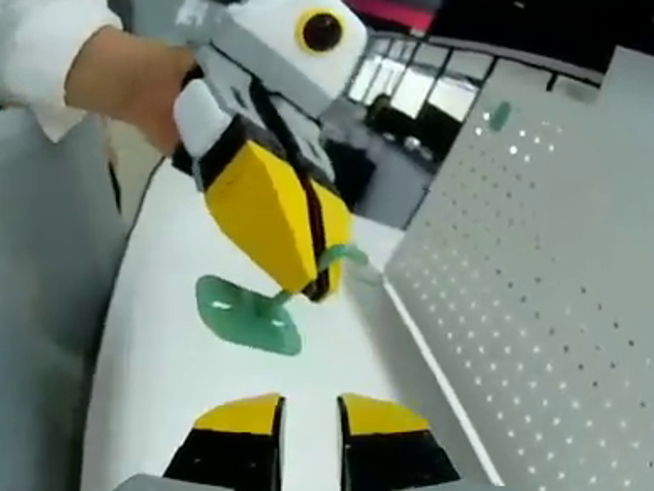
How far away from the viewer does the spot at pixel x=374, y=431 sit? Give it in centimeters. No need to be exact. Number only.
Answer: 8
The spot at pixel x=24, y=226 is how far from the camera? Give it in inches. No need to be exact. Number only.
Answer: 7
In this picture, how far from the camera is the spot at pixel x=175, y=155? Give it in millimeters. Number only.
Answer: 207
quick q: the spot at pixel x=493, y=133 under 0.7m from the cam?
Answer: yes
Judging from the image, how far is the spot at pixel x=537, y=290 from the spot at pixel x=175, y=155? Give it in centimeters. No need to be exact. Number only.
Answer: 36
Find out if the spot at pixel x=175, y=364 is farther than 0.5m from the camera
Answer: no
